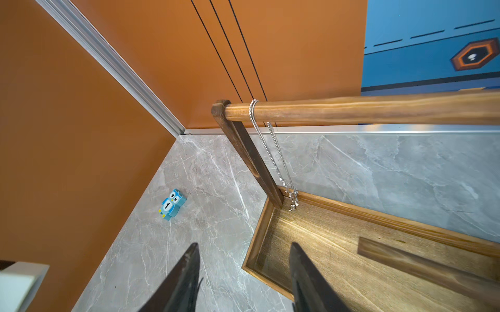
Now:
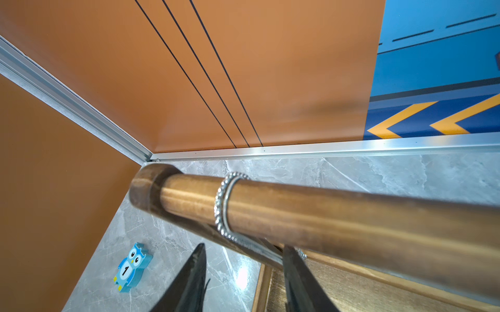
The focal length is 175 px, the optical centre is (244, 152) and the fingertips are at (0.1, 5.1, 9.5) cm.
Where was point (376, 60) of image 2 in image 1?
[363, 59]
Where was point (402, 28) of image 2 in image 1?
[380, 37]
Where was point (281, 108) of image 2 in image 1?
[292, 94]
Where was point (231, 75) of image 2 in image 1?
[256, 66]
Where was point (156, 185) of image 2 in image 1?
[223, 105]
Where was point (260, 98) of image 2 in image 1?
[277, 85]
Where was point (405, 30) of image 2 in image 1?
[382, 38]
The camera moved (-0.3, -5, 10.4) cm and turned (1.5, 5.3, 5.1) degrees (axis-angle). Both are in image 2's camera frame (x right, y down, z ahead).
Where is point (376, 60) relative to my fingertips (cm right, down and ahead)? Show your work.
Same point in image 1: (363, 59)
Lens distortion: small
With the camera's turn undone = (363, 59) rotated by (-1.5, -5.3, -5.1) degrees = (332, 61)
Shift in x = 332 - 376 = -44 px
Pixels from centre = 332 - 244 = 88 px
Depth = (focal length × move right - pixels from centre × move ahead) / shift = (175 × (-0.3) - 88 × 10.4) / (-44) = (-52.5 - 915.2) / (-44) = -967.7 / (-44) = 22.0 cm
Right of the camera ≈ 16.7 cm
Down from the camera ≈ -10.8 cm
From the fingertips = (right, down, depth) - fingertips = (16.7, -10.8, 22.0) - (0.1, 5.1, 9.5) = (16.6, -15.9, 12.5) cm
Between the fingers? no
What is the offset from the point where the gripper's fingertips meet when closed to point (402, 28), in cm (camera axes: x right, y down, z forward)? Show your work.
Same point in image 1: (380, 37)
Lens distortion: small
With the camera's turn undone = (380, 37) rotated by (-1.5, -5.3, -5.1) degrees = (344, 40)
Shift in x = 344 - 402 = -58 px
Pixels from centre = 344 - 244 = 100 px
Depth = (focal length × move right - pixels from centre × move ahead) / shift = (175 × (-0.3) - 100 × 10.4) / (-58) = (-52.5 - 1040) / (-58) = -1092.5 / (-58) = 18.8 cm
Right of the camera ≈ 17.0 cm
Down from the camera ≈ -12.4 cm
From the fingertips = (right, down, depth) - fingertips = (17.0, -12.4, 18.8) - (0.1, 5.1, 9.5) = (16.9, -17.5, 9.3) cm
Between the fingers? no
